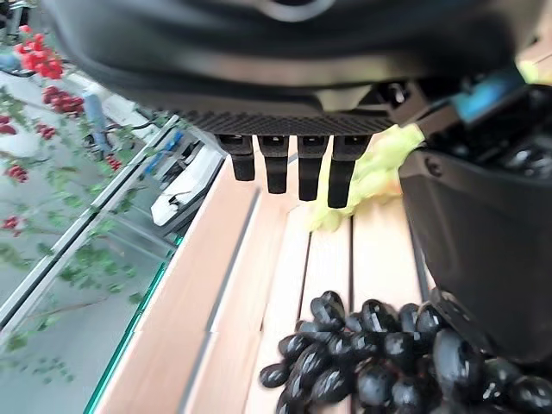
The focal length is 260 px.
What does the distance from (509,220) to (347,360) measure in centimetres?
14.8

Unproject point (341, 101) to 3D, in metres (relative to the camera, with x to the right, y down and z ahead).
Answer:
(0.012, -0.027, 0.063)

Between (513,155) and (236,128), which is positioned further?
(236,128)

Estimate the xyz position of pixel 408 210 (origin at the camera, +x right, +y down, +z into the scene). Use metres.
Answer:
(0.039, -0.002, 0.085)

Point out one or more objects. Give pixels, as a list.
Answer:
- dark grapes (371,354)

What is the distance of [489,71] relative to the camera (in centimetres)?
5.5

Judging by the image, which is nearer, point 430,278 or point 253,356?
point 430,278

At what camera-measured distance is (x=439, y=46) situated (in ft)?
0.17

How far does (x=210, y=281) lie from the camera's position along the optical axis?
0.913 ft

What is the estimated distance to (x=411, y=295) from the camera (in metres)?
0.19

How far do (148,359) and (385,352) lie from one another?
18.2 centimetres

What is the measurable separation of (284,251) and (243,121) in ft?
0.90

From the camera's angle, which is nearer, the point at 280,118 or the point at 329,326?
the point at 280,118

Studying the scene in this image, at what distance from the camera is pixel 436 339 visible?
12.2 centimetres

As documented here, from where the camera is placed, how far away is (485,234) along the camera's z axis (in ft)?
0.23

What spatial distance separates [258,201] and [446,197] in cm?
31.1

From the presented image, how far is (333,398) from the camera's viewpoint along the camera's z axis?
17.1cm

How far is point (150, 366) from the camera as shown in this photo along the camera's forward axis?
0.686 ft
